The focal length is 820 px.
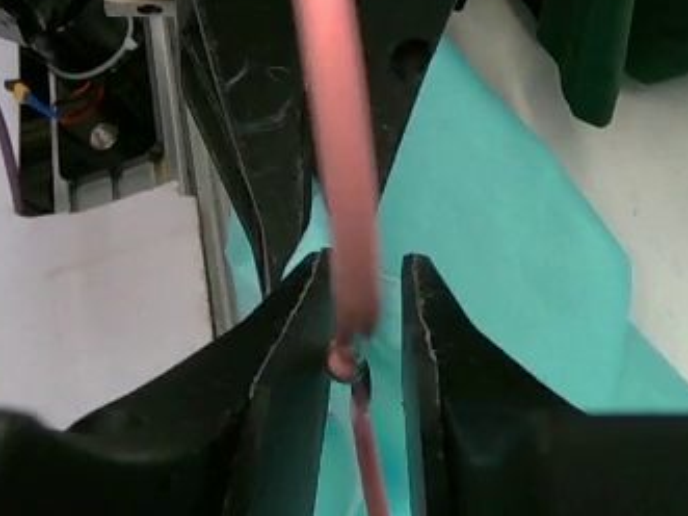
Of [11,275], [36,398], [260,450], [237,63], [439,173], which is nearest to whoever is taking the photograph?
[260,450]

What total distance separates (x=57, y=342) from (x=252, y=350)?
0.44 m

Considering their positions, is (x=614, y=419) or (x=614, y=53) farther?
(x=614, y=53)

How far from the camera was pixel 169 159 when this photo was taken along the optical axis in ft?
1.73

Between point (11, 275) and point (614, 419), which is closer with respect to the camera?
point (614, 419)

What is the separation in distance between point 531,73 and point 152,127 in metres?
0.24

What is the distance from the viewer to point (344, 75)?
0.294ft

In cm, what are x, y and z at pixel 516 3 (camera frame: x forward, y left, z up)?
(50.0, -11.0, 16.2)

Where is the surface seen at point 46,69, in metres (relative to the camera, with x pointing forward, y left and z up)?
(0.590, 0.213, 0.136)

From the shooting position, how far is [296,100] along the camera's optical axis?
0.15m

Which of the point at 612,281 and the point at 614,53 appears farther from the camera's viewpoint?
the point at 612,281

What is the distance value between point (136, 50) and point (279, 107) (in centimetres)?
43.1

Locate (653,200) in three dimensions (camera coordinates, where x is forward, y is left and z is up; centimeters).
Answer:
(43.0, -16.8, 3.1)

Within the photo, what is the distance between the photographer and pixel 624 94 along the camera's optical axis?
45.8 centimetres

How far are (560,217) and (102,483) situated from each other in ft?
1.30

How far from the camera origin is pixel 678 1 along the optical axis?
355 mm

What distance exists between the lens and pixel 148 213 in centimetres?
51.8

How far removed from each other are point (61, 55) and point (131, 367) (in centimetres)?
20.4

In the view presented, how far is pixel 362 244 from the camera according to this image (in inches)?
3.75

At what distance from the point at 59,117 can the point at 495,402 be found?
516 mm

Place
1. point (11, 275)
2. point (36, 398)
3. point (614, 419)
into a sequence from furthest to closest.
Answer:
point (11, 275), point (36, 398), point (614, 419)

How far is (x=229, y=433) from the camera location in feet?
0.23

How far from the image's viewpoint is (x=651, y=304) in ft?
1.35
